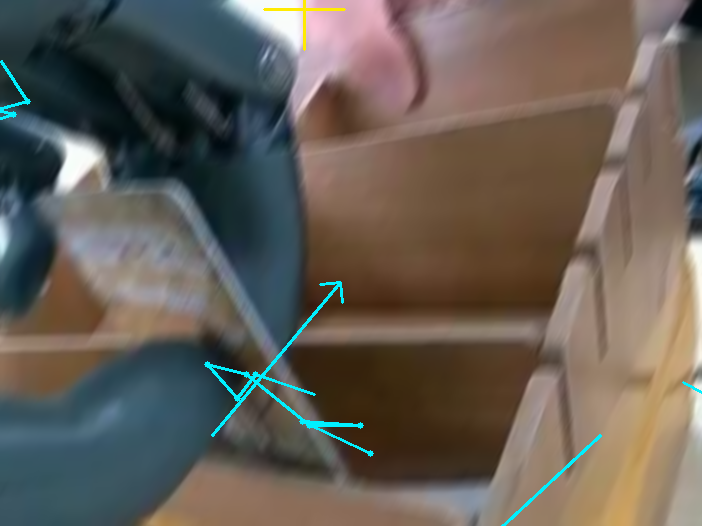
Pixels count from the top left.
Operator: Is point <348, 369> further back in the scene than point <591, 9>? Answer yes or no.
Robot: No.
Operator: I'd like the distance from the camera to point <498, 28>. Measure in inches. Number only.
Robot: 8.1
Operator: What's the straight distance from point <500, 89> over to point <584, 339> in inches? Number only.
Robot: 4.5
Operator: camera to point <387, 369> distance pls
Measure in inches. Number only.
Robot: 5.2
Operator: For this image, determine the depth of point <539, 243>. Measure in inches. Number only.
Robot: 7.0
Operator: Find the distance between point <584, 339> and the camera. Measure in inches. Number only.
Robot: 4.6
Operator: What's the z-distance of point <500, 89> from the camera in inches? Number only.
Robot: 8.3
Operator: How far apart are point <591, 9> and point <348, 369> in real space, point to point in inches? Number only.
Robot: 4.8
